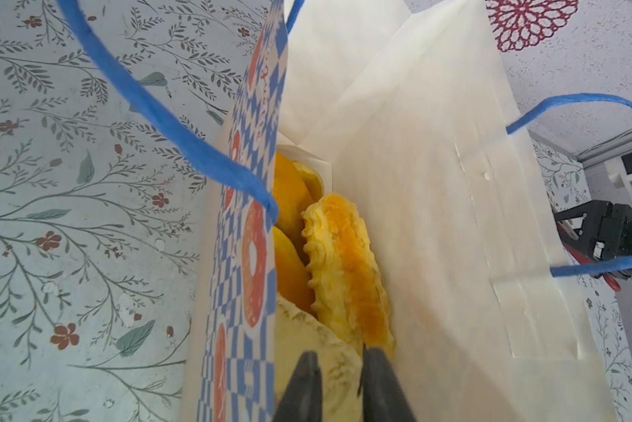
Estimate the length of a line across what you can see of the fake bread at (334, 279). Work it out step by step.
True span ≈ 5.8 cm
Edges: (310, 284), (379, 272)
Span in the image = √((379 - 310)² + (284 - 272)²) = 70 px
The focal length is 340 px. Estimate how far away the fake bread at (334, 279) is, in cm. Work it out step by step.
Depth = focal length × true span / span in the image = 340 × 5.8 / 70 = 28.2 cm
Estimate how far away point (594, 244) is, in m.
0.415
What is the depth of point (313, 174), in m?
0.365
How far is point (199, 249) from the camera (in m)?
0.350
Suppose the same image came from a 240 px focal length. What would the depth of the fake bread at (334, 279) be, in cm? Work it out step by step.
Depth = focal length × true span / span in the image = 240 × 5.8 / 70 = 19.9 cm
